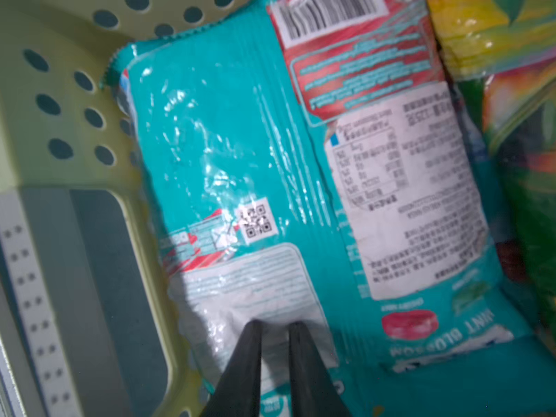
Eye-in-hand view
Question: please estimate depth for the surface at (467,99)
Answer: 9.2cm

Question: From the viewpoint of this shot, is the surface at (405,282) under 11cm away? Answer yes or no.
Answer: yes

Question: Is distance camera to the surface at (365,55) smaller than 4cm? Answer yes or no.
Answer: no

Question: Say the depth of the surface at (273,218).
Answer: 8.8cm

Question: what is distance of the surface at (299,342) to the camera
Answer: 8.6cm

Question: How far off is the surface at (65,82) from whoever took this picture?
Answer: 8.0cm

Question: What's the depth to the surface at (420,220)?
Answer: 8.6cm

Question: If you measured straight from the surface at (299,342) to the surface at (420,220) with a ruler, what would you get?
Answer: 6.0cm

